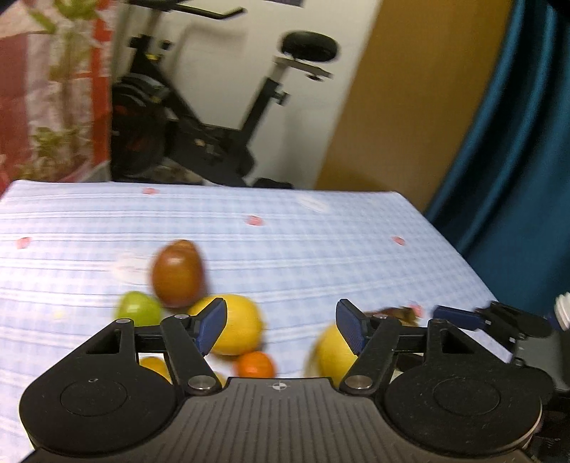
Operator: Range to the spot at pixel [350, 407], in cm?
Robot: Approx. 5.1 cm.
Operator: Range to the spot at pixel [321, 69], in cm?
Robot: Approx. 73.6 cm.
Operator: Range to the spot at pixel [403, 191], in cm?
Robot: Approx. 64.1 cm.
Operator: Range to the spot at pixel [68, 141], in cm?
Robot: Approx. 66.4 cm.
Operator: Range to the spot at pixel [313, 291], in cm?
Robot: Approx. 31.6 cm.
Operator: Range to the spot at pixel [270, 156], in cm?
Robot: Approx. 124.5 cm.
